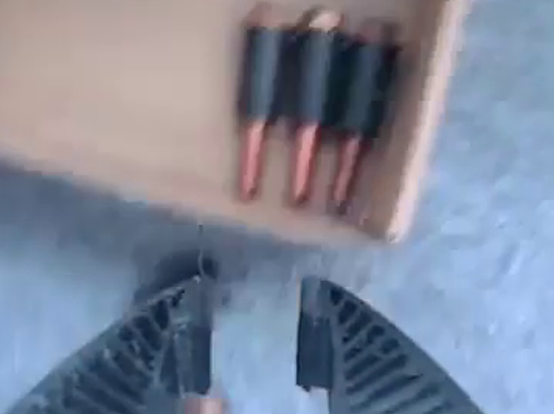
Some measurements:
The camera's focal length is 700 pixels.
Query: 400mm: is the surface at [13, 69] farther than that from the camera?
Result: no
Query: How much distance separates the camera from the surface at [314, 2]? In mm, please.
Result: I'd estimate 277mm.
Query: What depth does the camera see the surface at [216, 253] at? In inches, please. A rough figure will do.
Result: Approximately 11in.
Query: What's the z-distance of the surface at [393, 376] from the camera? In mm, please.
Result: Roughly 100mm.
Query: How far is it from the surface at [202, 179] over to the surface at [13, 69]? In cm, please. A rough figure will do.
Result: Close to 9cm.
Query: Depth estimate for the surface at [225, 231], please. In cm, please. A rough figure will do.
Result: Depth: 29cm.
